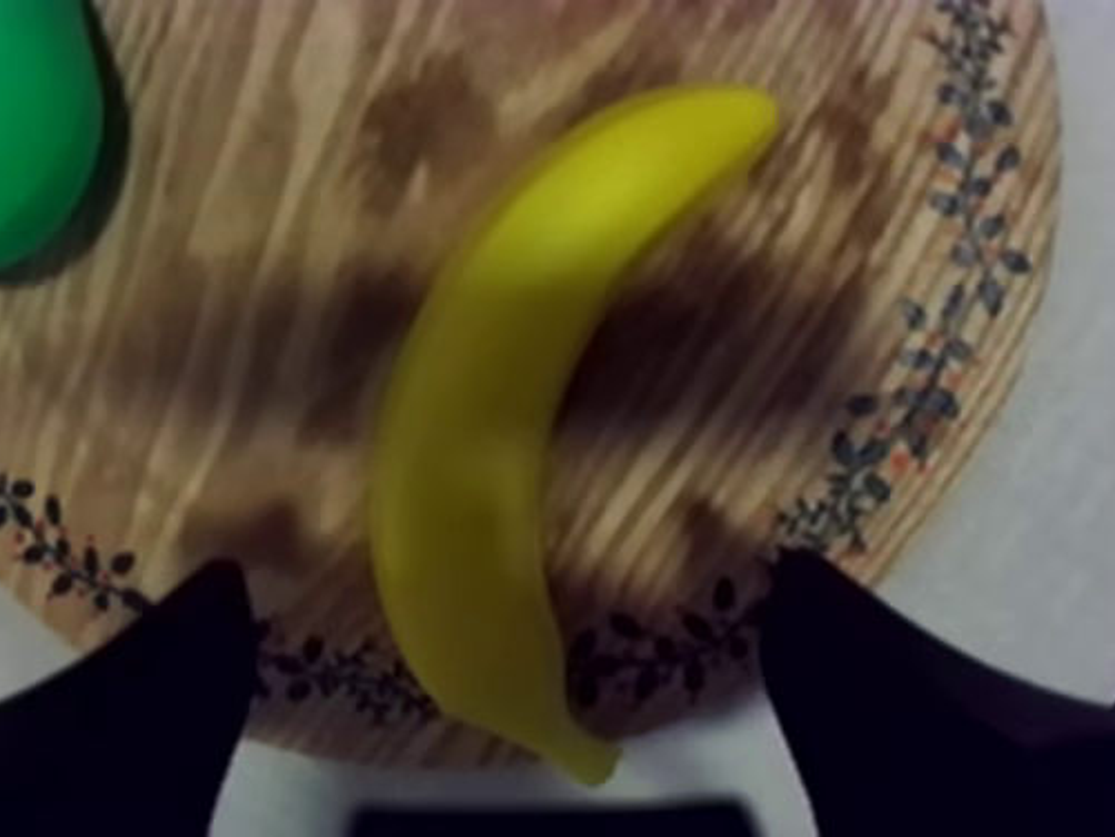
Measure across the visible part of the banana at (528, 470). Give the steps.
Physical size ~ 14.2 cm
Endpoints: (465, 720), (621, 103)
Size in pixels = sqrt((621 - 465)**2 + (720 - 103)**2) = 636 px
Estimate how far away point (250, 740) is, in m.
0.22
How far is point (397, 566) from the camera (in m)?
0.18
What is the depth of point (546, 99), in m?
0.20
